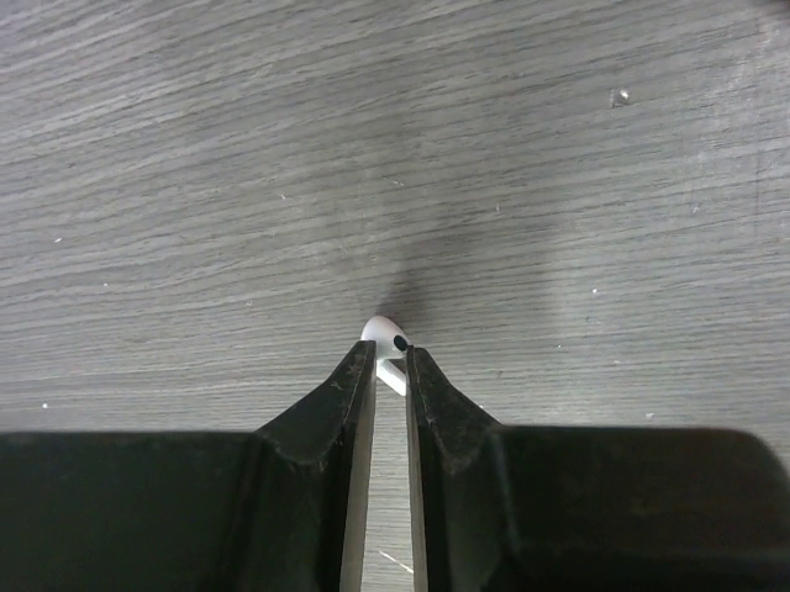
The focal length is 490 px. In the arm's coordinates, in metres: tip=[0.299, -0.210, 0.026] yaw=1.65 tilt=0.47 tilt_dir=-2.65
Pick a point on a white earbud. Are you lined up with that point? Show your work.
White earbud: at (379, 329)
Where the gripper would land: (394, 335)
Offset right in the image ≈ -0.005 m
Offset up in the image ≈ 0.002 m
Image right, in the arm's axes = (cos(yaw), sin(yaw)) = (cos(1.65), sin(1.65)) = (-0.079, 0.997)
Image up, in the arm's axes = (-sin(yaw), cos(yaw)) = (-0.997, -0.079)
Move = offset right * image right + offset up * image up = -0.005 * (-0.079, 0.997) + 0.002 * (-0.997, -0.079) = (-0.002, -0.005) m
New position = tip + move = (0.299, -0.210) + (-0.002, -0.005) = (0.297, -0.215) m
Distance to move = sqrt((-0.002)^2 + (-0.005)^2) = 0.005 m
Lined up (within 0.02 m)? 0.005 < 0.02, so yes
